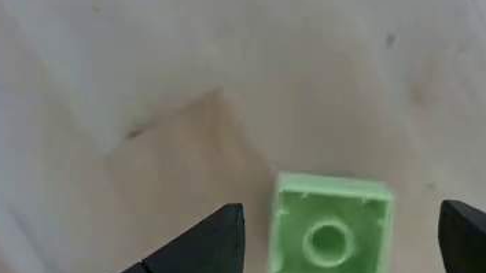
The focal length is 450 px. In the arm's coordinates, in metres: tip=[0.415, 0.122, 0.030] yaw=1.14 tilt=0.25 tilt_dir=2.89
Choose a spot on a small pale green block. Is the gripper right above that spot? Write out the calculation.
Small pale green block: at (332, 240)
Spot straight below the gripper: (349, 211)
Error right in the picture: about -0.005 m
Error up in the picture: about -0.009 m
Picture right, in the arm's axes = (cos(yaw), sin(yaw)) = (cos(1.14), sin(1.14)) = (0.418, 0.909)
Picture up, in the arm's axes = (-sin(yaw), cos(yaw)) = (-0.909, 0.418)
Move = error right * picture right + error up * picture up = -0.005 * (0.418, 0.909) + (-0.009) * (-0.909, 0.418) = (0.006, -0.008) m
Goal = tip + move = (0.415, 0.122) + (0.006, -0.008) = (0.421, 0.114) m
Length of the move = sqrt(0.006^2 + (-0.008)^2) = 0.010 m
Lined up (within 0.02 m)? 0.010 < 0.02, so yes
